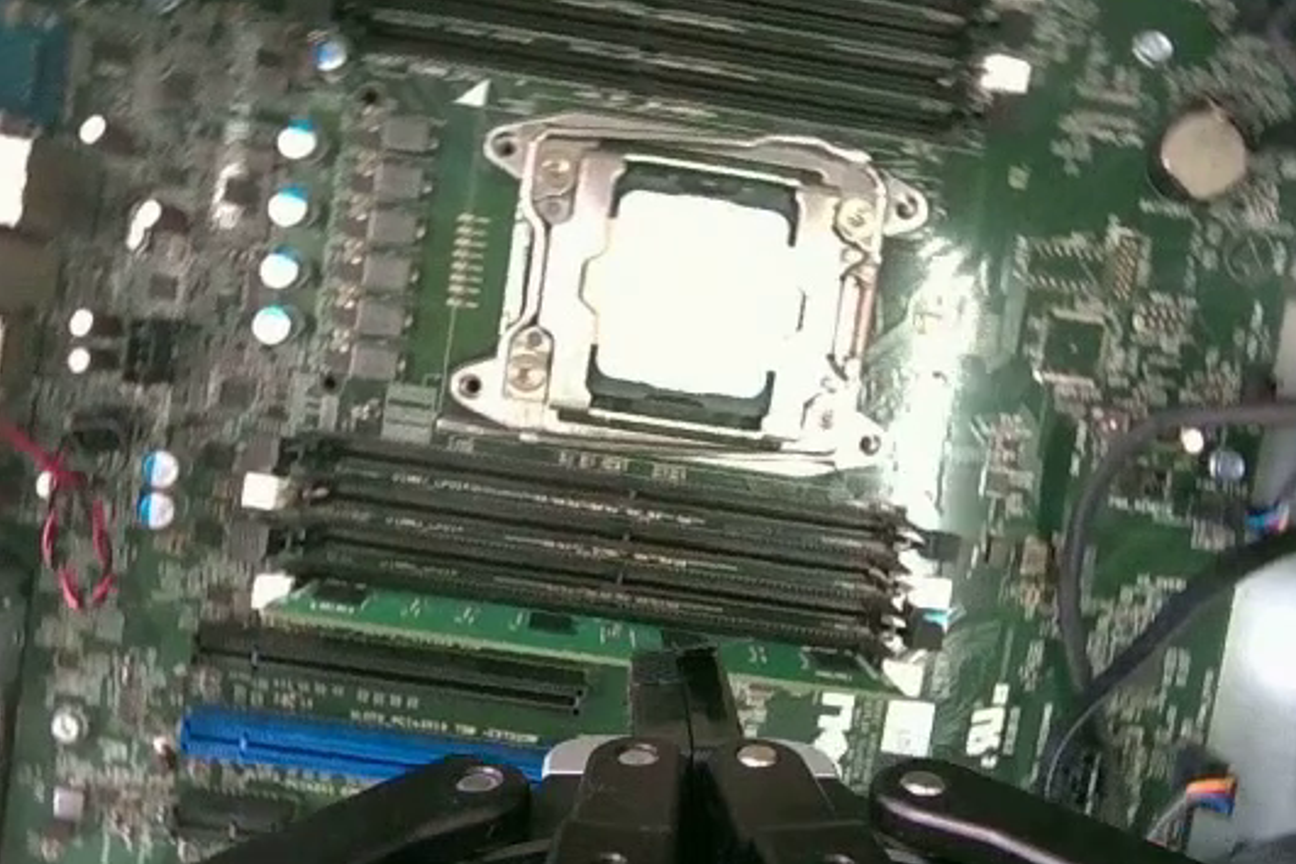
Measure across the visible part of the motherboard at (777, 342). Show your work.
Real size ≈ 29.6 cm
Edge pixels: (31, 374), (1277, 322)
Size in the image = √((1277 - 31)² + (374 - 322)²) = 1247 px
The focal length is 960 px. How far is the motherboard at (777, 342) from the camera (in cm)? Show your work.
Distance = focal length · real size / size in the image = 960 · 29.6 / 1247 = 22.8 cm
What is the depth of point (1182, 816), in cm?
23.3
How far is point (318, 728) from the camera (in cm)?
22.3
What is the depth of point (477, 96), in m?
0.222
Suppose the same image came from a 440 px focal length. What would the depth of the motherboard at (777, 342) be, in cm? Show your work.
Distance = focal length · real size / size in the image = 440 · 29.6 / 1247 = 10.4 cm
